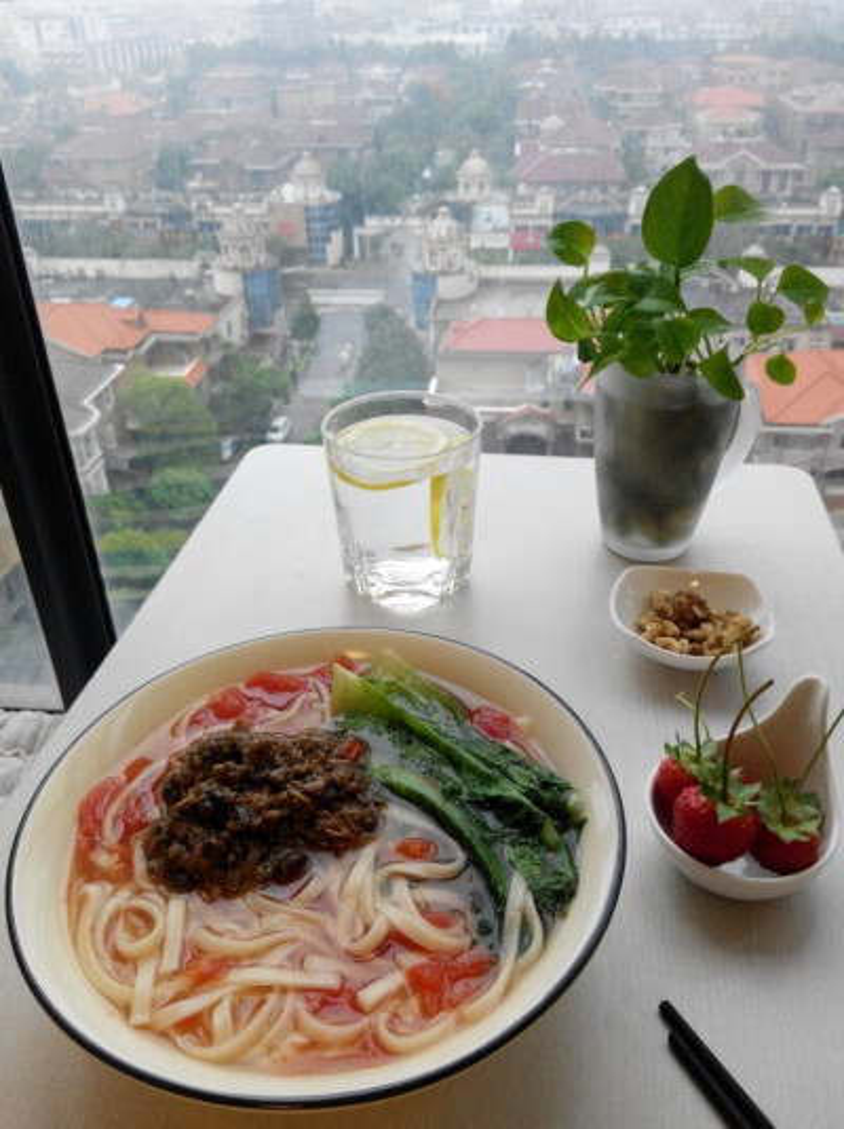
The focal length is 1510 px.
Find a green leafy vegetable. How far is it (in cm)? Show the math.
Location: (467, 779)
Endpoints: (336, 667), (577, 883)
Apparent size = √((577 − 336)² + (883 − 667)²) = 324 px
True size ≈ 12.3 cm
Depth = focal length × true size / apparent size = 1510 × 12.3 / 324 = 57.3 cm
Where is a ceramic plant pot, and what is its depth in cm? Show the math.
Location: (663, 456)
Endpoints: (627, 556), (693, 376)
Apparent size = √((693 − 627)² + (556 − 376)²) = 192 px
True size ≈ 9.0 cm
Depth = focal length × true size / apparent size = 1510 × 9.0 / 192 = 70.8 cm
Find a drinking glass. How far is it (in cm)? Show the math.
Location: (404, 494)
Endpoints: (399, 391), (410, 610)
Apparent size = √((410 − 399)² + (610 − 391)²) = 219 px
True size ≈ 10.3 cm
Depth = focal length × true size / apparent size = 1510 × 10.3 / 219 = 71.0 cm
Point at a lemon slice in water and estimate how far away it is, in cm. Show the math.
Location: (389, 450)
Endpoints: (332, 465), (452, 437)
Apparent size = √((452 − 332)² + (465 − 437)²) = 123 px
True size ≈ 5.7 cm
Depth = focal length × true size / apparent size = 1510 × 5.7 / 123 = 70.0 cm
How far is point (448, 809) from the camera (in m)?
0.56
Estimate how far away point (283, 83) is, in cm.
91.7
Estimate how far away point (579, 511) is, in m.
0.80
